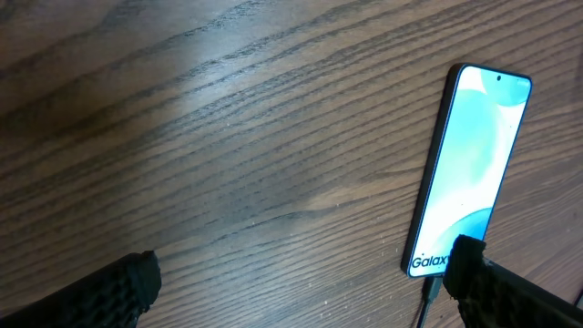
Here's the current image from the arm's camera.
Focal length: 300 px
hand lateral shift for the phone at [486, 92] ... 5 inches right
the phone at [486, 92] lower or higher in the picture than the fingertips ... higher
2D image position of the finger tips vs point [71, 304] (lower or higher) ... higher
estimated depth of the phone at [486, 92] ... 8 inches
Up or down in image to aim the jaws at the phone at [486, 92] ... up
